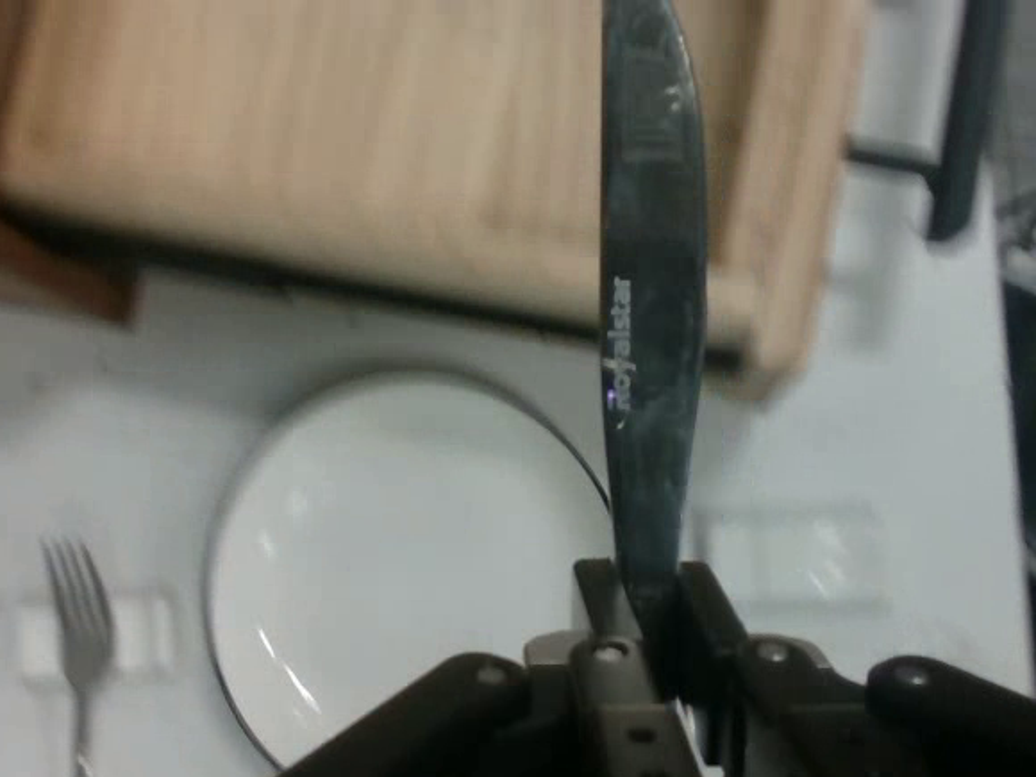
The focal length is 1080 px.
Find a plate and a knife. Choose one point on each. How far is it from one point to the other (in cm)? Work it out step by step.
Plate: pixel (413, 556), depth ~ 46.5 cm
Knife: pixel (652, 338), depth ~ 16.7 cm
Offset across the image ~ 8.6 cm
Depth offset = 46.5 - 16.7 = 29.8 cm
Distance = sqrt(offset across the image**2 + depth offset**2) = sqrt(8.6**2 + 29.8**2) = 31.0 cm
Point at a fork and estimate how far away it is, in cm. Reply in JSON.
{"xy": [77, 663], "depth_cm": 47.8}
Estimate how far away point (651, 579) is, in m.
0.17
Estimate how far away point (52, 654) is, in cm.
48.0
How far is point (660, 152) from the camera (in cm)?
16.2
